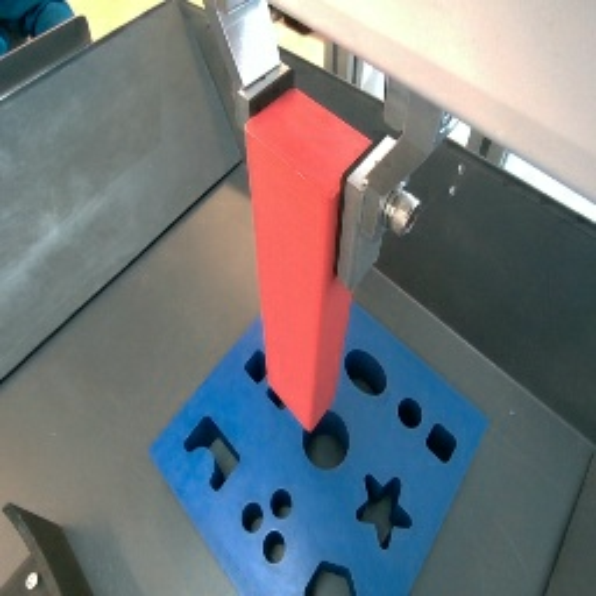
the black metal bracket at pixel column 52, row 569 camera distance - 29.6 centimetres.
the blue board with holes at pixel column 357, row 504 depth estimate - 30.7 centimetres.
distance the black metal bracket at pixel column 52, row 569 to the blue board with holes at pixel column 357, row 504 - 25.6 centimetres.
